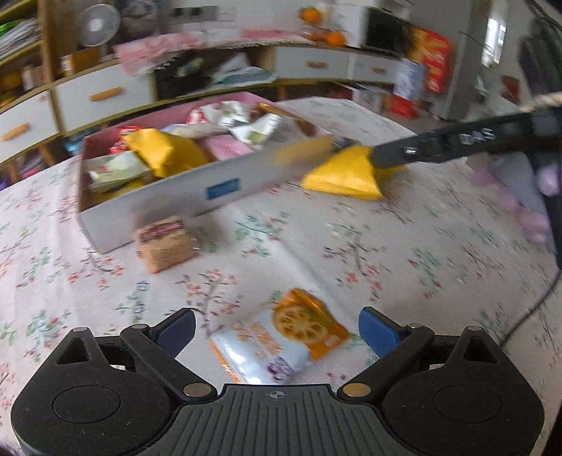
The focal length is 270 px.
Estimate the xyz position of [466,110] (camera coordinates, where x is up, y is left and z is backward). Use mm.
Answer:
(1028, -1562, -1757)

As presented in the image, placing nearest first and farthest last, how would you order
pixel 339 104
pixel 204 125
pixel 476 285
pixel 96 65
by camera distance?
pixel 476 285, pixel 204 125, pixel 339 104, pixel 96 65

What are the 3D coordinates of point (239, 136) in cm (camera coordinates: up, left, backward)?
(9.9, 4.4, -27.9)

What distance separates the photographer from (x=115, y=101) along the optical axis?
80.2 cm

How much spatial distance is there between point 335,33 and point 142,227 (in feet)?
5.010

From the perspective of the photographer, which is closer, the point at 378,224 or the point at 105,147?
the point at 378,224

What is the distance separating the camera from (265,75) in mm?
1077

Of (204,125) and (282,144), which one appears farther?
(204,125)

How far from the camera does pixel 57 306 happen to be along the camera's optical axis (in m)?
0.155

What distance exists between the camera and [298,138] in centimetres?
26.9

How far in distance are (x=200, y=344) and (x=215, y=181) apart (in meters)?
0.133

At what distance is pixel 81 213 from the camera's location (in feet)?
0.545

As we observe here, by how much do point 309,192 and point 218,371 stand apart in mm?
186

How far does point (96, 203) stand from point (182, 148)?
0.096 m

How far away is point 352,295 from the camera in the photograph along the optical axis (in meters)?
0.180

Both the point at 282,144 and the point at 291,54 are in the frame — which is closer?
the point at 282,144

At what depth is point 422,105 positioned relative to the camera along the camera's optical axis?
1.627 metres

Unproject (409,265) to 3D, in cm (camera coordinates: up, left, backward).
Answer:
(-2.9, -10.5, -20.4)

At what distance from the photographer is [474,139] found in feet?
0.381

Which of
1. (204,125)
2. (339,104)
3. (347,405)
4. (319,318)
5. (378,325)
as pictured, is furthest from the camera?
(339,104)

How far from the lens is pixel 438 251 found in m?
0.218

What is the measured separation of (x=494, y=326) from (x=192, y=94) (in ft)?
3.758

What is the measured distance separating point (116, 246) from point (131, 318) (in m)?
0.073
